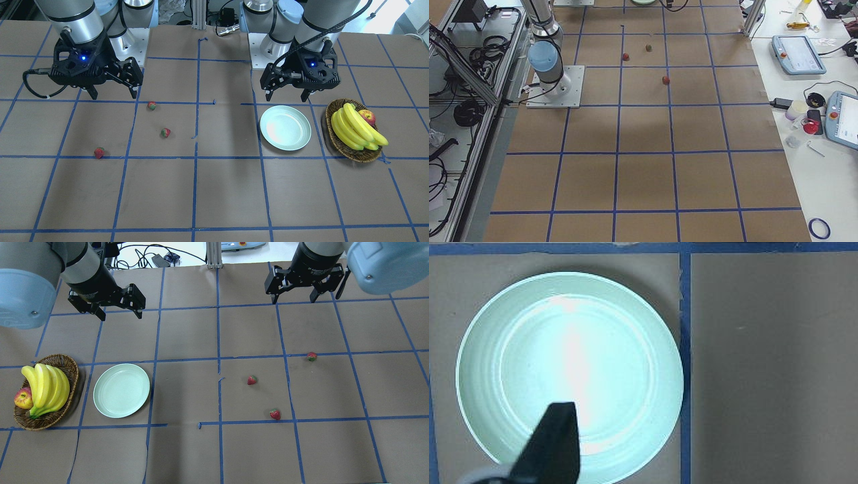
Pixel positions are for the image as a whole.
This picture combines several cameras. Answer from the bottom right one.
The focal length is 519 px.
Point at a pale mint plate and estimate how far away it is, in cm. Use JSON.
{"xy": [570, 376], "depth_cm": 47.0}
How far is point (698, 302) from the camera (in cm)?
46.7
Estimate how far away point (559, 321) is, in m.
0.461
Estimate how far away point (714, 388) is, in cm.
47.9
